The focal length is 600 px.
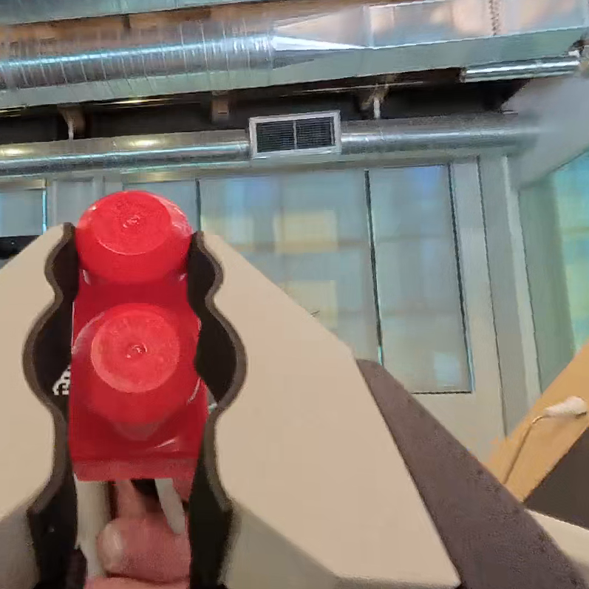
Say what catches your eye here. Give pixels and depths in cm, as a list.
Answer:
- red two-stud brick [134,369]: 12.3 cm

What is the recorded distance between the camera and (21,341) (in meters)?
0.087

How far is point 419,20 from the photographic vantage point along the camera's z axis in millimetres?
3625

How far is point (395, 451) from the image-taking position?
0.278 feet

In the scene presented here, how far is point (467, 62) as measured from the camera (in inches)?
154.19

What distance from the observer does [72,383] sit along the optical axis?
129 millimetres

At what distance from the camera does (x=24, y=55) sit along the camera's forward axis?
126.83 inches
